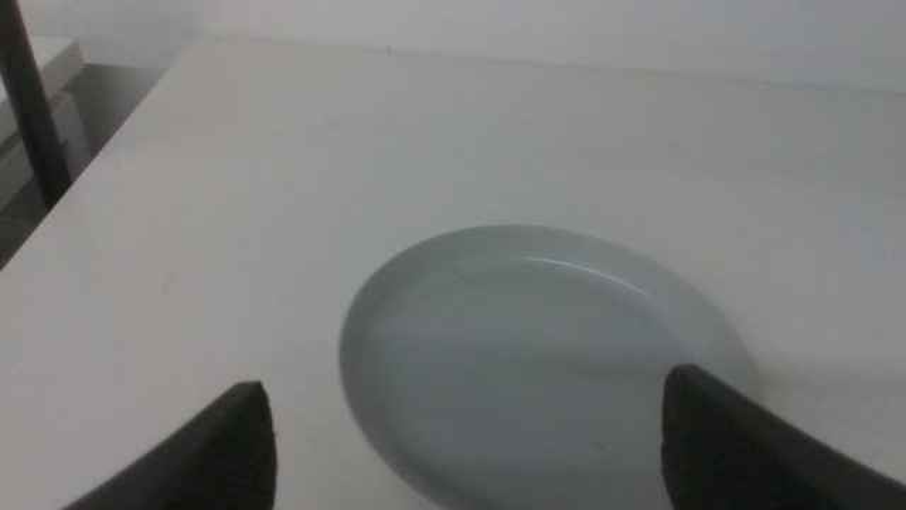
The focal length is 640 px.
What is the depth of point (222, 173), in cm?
40.8
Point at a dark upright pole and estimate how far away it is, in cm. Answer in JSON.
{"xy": [29, 99], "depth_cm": 37.2}
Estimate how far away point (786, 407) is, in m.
0.286
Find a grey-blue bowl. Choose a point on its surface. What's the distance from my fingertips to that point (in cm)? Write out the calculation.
Where the fingertips would meet: at (480, 412), depth ≈ 11.9 cm
Grey-blue bowl: at (545, 360), depth ≈ 29.8 cm
Ahead = object depth - fingertip depth = 29.8 - 11.9 = 17.9 cm
Right of the fingertips ≈ 3.6 cm
Down from the fingertips ≈ 1.9 cm
Distance = √(ahead² + right² + down²) = √(17.9² + 3.6² + 1.9²) = 18.4 cm
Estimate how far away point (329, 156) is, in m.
0.437
